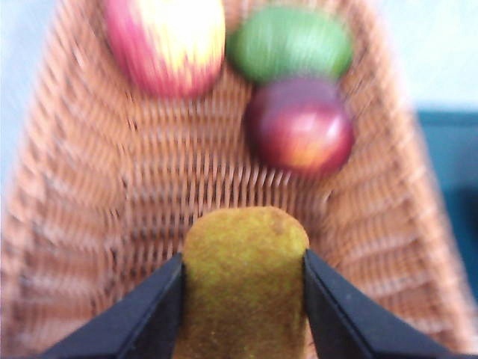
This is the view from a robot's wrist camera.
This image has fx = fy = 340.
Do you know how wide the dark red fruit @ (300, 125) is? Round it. 0.06 m
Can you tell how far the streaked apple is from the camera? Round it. 0.18 m
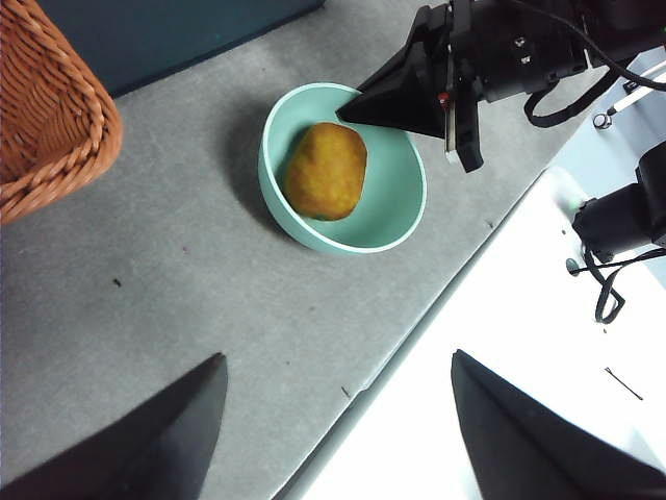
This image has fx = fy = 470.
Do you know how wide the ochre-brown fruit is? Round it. 0.05 m
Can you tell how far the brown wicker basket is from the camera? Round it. 0.25 m
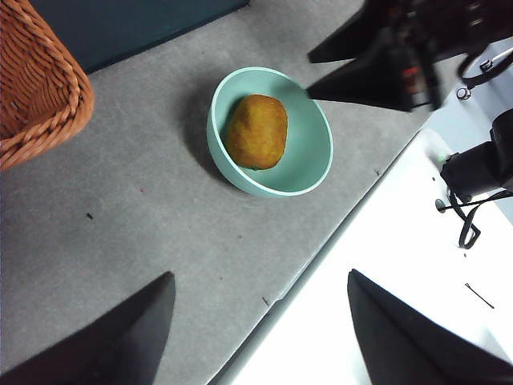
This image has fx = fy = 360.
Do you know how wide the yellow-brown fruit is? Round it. 0.06 m
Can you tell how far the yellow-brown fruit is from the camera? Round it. 0.32 m
